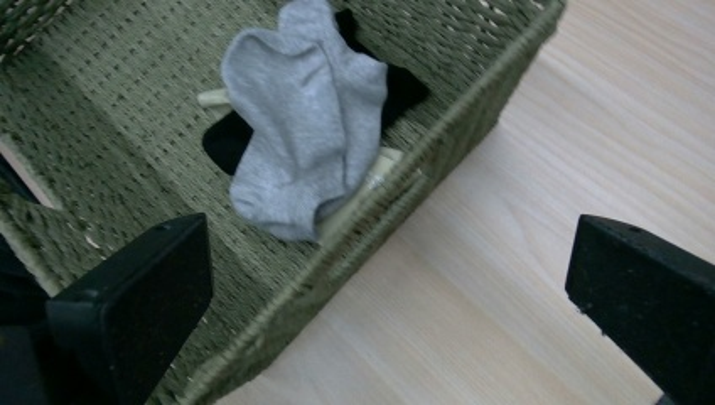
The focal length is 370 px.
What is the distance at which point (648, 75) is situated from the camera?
26.6 centimetres

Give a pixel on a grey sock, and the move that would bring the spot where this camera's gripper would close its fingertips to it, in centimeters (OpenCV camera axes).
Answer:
(301, 115), offset (-4.6, -6.3, 12.8)

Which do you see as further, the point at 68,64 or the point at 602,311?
the point at 68,64

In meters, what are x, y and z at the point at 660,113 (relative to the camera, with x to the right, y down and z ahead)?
(0.216, -0.063, 0.260)

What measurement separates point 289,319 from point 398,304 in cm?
9.9

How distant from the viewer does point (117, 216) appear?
0.909ft

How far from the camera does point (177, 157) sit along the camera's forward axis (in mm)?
302

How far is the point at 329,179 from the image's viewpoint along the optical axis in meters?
0.241

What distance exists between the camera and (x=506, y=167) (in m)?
0.268

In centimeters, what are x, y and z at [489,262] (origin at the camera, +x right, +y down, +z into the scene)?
(9.3, 4.2, 25.6)

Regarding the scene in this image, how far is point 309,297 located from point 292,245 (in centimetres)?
9.2

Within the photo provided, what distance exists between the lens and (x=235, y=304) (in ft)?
0.885

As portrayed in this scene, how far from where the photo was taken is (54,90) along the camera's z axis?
13.08 inches

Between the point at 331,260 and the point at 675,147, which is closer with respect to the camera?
the point at 331,260

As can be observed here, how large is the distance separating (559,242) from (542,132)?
8.1cm

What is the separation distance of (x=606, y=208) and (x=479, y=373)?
0.468 ft

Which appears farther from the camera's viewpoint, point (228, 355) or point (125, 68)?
point (125, 68)

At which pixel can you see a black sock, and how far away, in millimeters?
(228, 140), 239 millimeters

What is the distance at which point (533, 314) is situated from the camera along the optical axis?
0.244m
